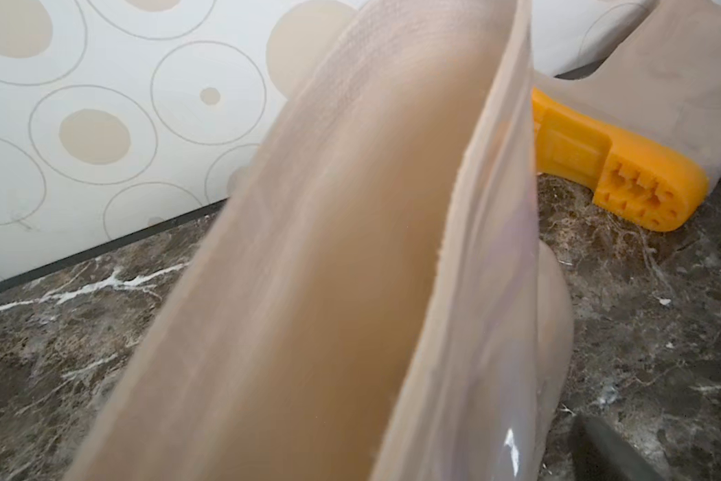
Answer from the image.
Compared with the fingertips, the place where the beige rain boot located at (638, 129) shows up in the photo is higher.
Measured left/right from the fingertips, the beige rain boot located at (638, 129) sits 8 inches right.
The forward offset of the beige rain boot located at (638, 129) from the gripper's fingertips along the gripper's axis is 11 inches.
